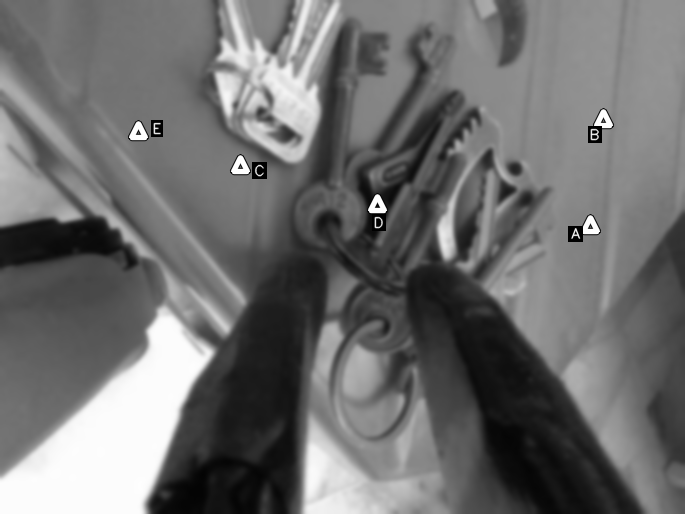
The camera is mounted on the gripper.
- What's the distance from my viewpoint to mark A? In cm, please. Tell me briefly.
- 17.6 centimetres.
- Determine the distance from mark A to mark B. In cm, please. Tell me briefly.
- Straight line: 4.3 centimetres.
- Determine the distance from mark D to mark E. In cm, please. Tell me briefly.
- Best guess: 6.2 centimetres.
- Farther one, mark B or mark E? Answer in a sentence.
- Mark B is deeper.
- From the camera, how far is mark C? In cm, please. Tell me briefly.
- Approximately 10.8 centimetres.
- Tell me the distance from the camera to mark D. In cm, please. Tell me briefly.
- About 12.1 centimetres.
